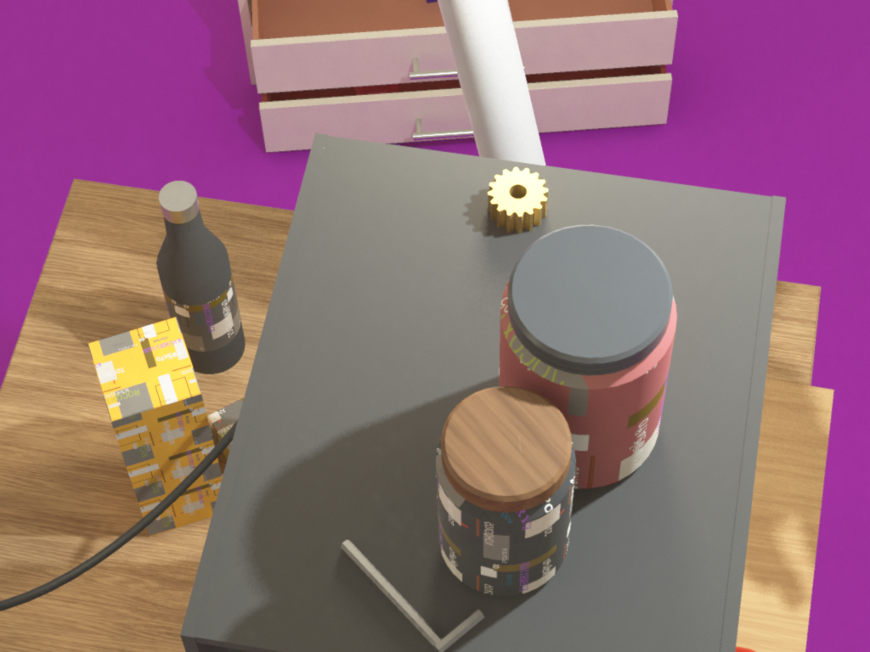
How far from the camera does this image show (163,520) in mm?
1628

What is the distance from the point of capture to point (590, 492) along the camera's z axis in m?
1.01

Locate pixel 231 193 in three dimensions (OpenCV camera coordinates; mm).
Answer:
(-297, -193, 2845)

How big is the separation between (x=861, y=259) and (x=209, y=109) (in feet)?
3.23

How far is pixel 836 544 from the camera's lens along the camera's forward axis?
253.4 cm

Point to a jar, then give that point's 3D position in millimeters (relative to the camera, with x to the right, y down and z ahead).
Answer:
[592,342], at (73, 8, 902)

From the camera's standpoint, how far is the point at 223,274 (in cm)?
161.6

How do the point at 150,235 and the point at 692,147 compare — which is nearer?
the point at 150,235

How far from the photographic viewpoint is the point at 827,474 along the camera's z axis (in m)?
2.59

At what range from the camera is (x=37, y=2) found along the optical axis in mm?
3044

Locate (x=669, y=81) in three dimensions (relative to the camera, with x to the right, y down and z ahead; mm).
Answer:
(335, -351, 2792)

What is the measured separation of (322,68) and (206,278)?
1173 millimetres

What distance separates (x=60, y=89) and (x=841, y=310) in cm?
120.6

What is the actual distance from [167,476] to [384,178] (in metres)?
0.53

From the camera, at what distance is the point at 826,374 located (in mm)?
2667

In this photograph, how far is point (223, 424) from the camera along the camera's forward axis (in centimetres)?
165.6

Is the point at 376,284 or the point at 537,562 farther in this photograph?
the point at 376,284

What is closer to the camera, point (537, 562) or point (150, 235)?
point (537, 562)
